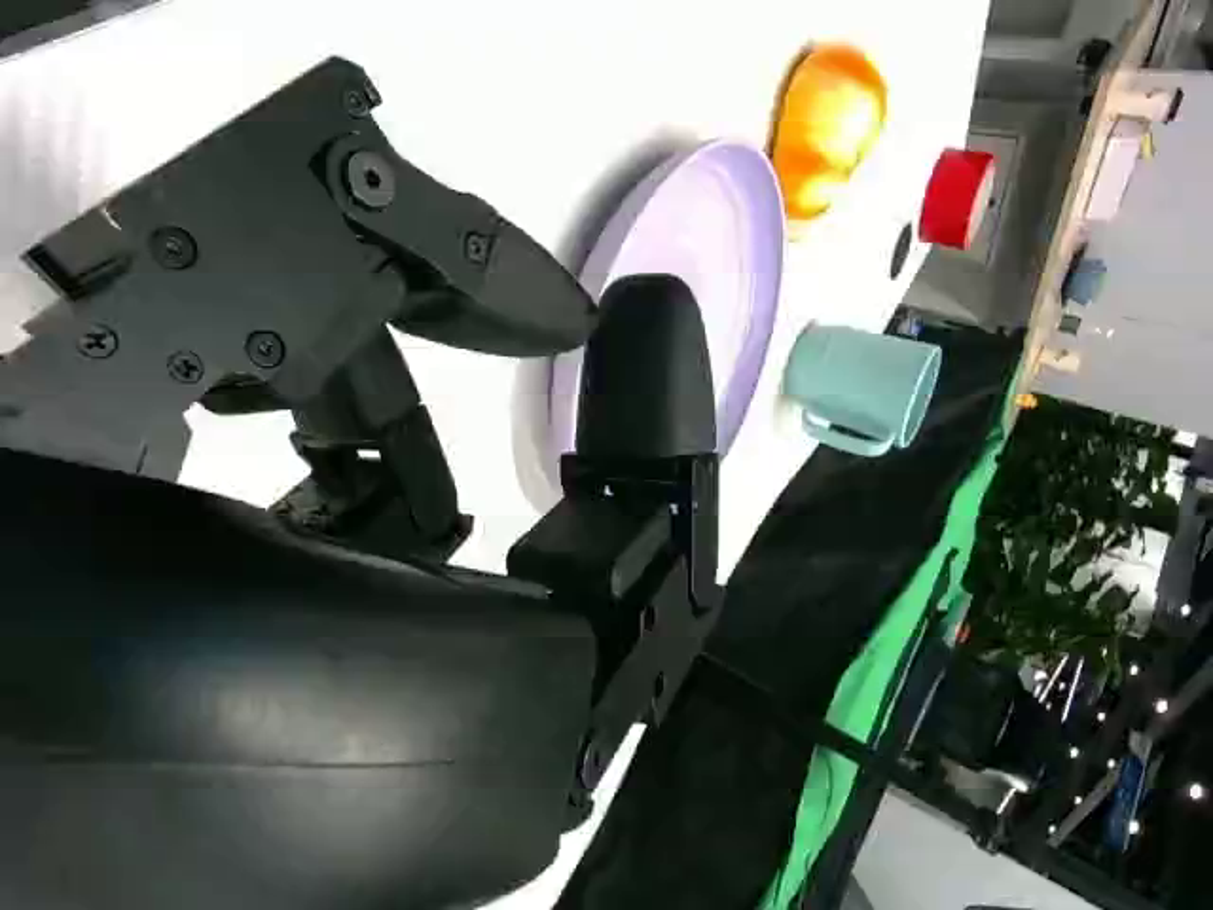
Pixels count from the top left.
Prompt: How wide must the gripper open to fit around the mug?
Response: ~11.1 cm

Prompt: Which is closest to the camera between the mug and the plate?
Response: The plate

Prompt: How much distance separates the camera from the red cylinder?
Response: ~72.2 cm

